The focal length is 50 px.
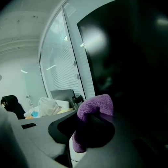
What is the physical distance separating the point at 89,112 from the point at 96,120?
19 mm

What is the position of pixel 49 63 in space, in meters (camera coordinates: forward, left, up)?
(0.674, 0.557, 0.330)

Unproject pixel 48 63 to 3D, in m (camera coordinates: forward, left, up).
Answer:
(0.694, 0.589, 0.349)

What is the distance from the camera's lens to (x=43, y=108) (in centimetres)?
34.2

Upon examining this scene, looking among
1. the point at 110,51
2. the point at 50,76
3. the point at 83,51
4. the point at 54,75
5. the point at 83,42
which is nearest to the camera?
the point at 110,51

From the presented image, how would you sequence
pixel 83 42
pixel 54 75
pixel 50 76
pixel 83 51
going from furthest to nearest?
pixel 50 76
pixel 54 75
pixel 83 51
pixel 83 42

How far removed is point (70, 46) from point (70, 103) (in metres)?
0.471

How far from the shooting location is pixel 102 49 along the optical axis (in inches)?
2.75

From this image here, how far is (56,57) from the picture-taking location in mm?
479

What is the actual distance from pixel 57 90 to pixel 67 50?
0.465m

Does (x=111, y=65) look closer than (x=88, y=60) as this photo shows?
Yes

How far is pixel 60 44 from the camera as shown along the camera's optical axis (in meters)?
0.382

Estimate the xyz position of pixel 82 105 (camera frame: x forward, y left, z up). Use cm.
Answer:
(8.6, 0.2, -3.9)

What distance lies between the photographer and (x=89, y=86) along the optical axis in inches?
11.76

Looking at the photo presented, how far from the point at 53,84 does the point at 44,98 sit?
332mm

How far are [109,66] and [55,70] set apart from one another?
644 millimetres

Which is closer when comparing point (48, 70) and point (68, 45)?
point (68, 45)

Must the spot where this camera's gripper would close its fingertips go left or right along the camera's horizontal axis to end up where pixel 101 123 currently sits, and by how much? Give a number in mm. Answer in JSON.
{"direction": "right", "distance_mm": 33}

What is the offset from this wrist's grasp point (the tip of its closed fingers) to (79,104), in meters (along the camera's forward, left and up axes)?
(0.210, 0.022, -0.083)

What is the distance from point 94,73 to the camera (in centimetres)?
9.1

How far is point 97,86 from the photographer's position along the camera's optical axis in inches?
3.58

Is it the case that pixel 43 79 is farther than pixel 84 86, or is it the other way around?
pixel 43 79

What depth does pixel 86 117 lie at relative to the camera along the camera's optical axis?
0.080 m

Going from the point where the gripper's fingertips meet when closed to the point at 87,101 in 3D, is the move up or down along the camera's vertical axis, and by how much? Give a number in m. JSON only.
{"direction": "up", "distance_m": 0.024}

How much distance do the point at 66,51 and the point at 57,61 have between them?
0.178 m

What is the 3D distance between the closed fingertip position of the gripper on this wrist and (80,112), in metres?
0.024

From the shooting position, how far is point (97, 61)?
80 mm
